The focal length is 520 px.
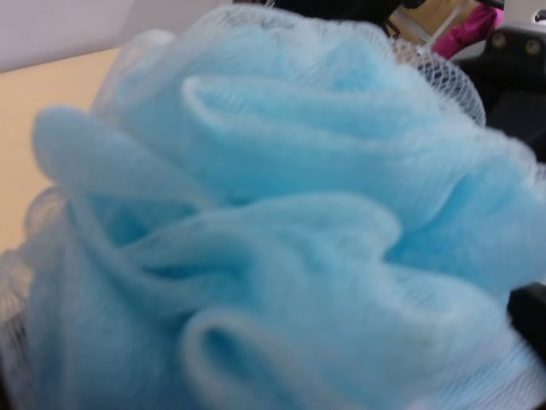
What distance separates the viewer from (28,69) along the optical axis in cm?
60.3

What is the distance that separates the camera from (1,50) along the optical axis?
56.1 cm

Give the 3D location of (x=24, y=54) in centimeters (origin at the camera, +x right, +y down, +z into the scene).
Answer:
(-28.5, -17.3, 59.7)

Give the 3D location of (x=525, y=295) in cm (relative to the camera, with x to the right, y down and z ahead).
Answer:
(5.3, 1.9, 11.1)

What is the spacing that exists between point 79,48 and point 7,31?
13.8 centimetres

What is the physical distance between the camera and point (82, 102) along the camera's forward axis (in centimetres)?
61.9

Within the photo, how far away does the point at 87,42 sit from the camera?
68.7 centimetres

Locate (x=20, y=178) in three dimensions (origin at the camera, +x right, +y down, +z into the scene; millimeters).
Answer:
(-243, -27, 499)

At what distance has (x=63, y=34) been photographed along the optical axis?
0.634 metres

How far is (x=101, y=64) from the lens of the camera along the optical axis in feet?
2.265

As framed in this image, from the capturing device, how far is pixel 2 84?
56.6cm

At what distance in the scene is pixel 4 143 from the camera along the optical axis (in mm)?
516

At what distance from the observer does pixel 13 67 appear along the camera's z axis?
1.960 ft

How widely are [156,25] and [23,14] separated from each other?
0.283 m
